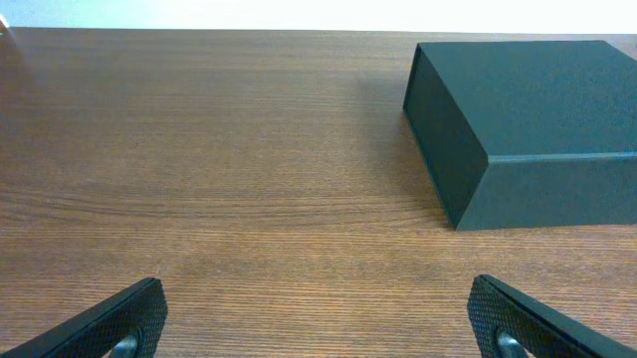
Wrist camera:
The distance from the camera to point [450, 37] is 55 centimetres.
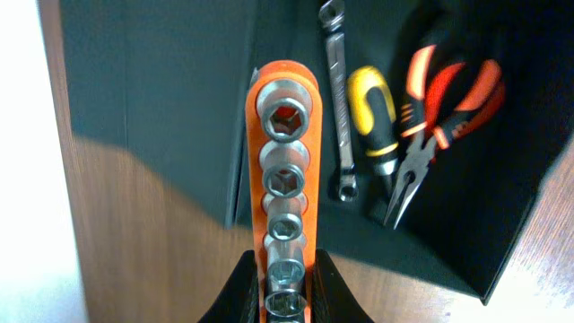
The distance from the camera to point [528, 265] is 26 centimetres.
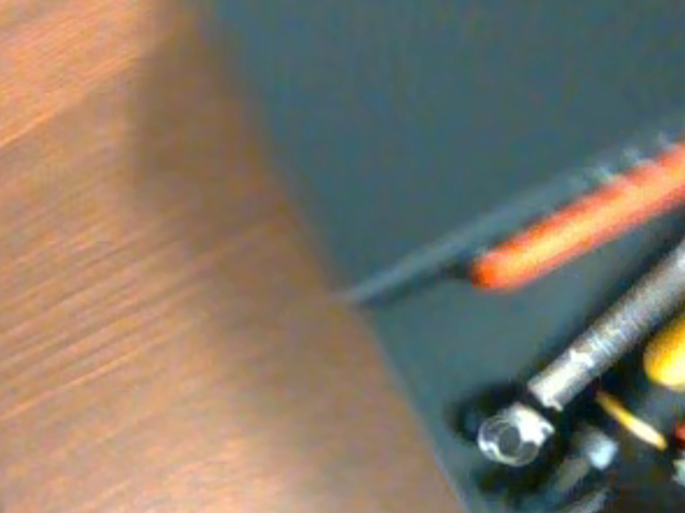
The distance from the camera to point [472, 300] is 31 centimetres.
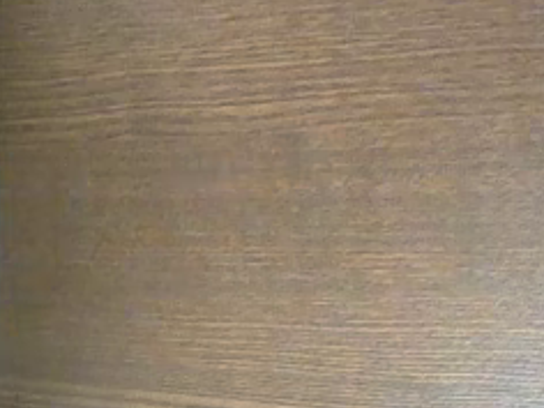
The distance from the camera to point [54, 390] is 41 centimetres.
